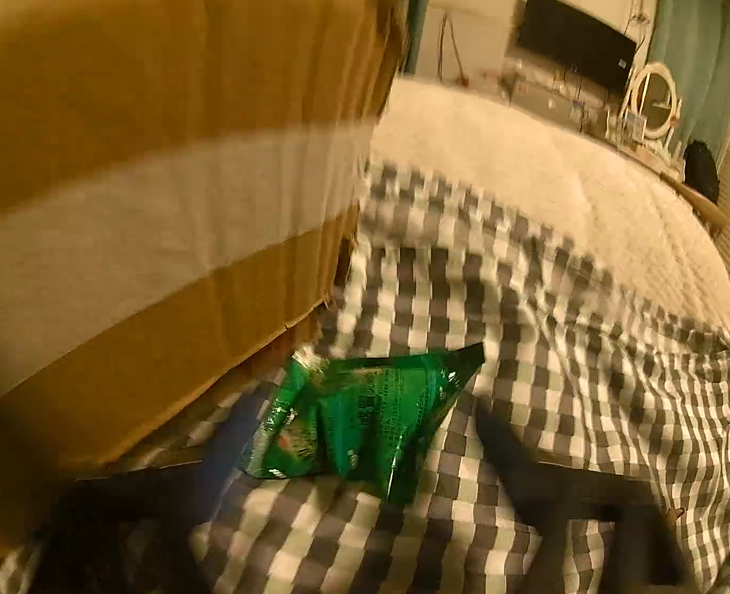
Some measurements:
farther from camera: the green snack packet seen at (x=371, y=416) or the checked blanket seen at (x=590, y=368)? The checked blanket.
From where this photo was taken, how far away is the cardboard box seen at (x=135, y=207)? Give it in cm. Round it. Write numbers in words. Four centimetres.
How much extra distance from the camera does the point at (x=503, y=355) have compared with the point at (x=443, y=518)? Give it in cm. Round it. Write numbers in words. Five centimetres.
Say the depth of the point at (x=396, y=414). Give it in cm. Round it. Write numbers in words. Ten centimetres.
What distance is the point at (x=289, y=586) from the camera at? Give it in cm. Round it. Write numbers in words. Eight centimetres.
What depth would a depth sensor at the camera report for the point at (x=470, y=566)? Give it in cm. Round it. Write numbers in words. Nine centimetres.
Looking at this photo, what's the depth of the point at (x=200, y=303)? Give it in cm. Round it. Write numbers in words. Seven centimetres.
Please tell me the depth of the point at (x=117, y=183) as seen from the camera. Give it in cm. Round it. Write numbers in words. Four centimetres.
